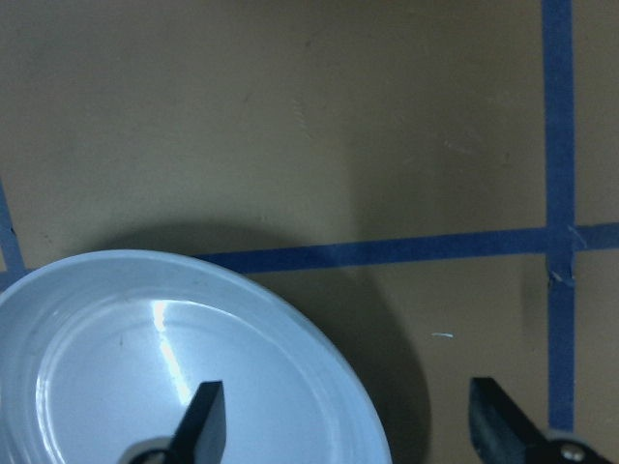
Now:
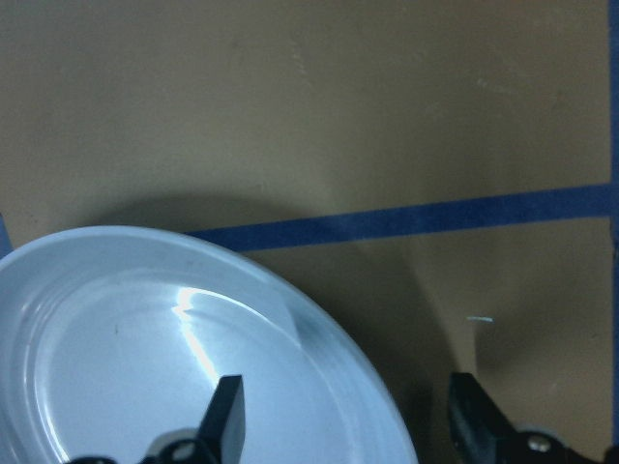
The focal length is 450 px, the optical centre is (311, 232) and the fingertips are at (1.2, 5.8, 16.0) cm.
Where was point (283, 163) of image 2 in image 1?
[283, 200]
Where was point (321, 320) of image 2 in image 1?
[312, 334]
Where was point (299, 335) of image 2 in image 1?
[289, 347]
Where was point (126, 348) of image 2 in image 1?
[129, 359]
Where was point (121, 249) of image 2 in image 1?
[135, 270]
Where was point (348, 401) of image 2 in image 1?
[330, 405]
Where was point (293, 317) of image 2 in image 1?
[285, 331]
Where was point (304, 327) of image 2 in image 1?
[295, 339]
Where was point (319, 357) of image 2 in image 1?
[306, 366]
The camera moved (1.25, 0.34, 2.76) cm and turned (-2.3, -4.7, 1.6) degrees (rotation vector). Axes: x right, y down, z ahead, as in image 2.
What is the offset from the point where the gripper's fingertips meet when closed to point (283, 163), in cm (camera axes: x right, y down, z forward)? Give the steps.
In image 1: (283, 200)
Lens distortion: small
Corrected for the turn = (283, 200) rotated by (2.3, 4.7, -1.6) degrees = (319, 182)
Parallax in x = 319 - 283 = 36 px
Pixels from centre = 319 - 311 = 8 px
Depth = (focal length · move right - pixels from centre · move ahead) / parallax = (450 · 1.25 - 8 · 2.76) / 36 = (562.5 - 22.08) / 36 = 540.42 / 36 = 15.0 cm
Right of the camera = (x - centre x) · depth / focal length = (283 - 311) · 15.0 / 450 = -0.9 cm
Down from the camera = (y - centre y) · depth / focal length = (163 - 232) · 15.0 / 450 = -2.3 cm
From the fingertips = (right, down, depth) - fingertips = (-0.9, -2.3, 15.0) - (1.2, 5.8, 16.0) = (-2.1, -8.1, -1.0) cm
Between the fingers? no
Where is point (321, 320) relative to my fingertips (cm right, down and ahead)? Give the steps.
In image 1: (312, 334)
Lens distortion: small
Corrected for the turn = (312, 334) rotated by (2.3, 4.7, -1.6) degrees = (351, 315)
Parallax in x = 351 - 321 = 30 px
Pixels from centre = 351 - 311 = 40 px
Depth = (focal length · move right - pixels from centre · move ahead) / parallax = (450 · 1.25 - 40 · 2.76) / 30 = (562.5 - 110.4) / 30 = 452.1 / 30 = 15.1 cm
Right of the camera = (x - centre x) · depth / focal length = (321 - 311) · 15.1 / 450 = 0.3 cm
Down from the camera = (y - centre y) · depth / focal length = (320 - 232) · 15.1 / 450 = 3.0 cm
From the fingertips = (right, down, depth) - fingertips = (0.3, 3.0, 15.1) - (1.2, 5.8, 16.0) = (-0.9, -2.8, -0.9) cm
Between the fingers? no
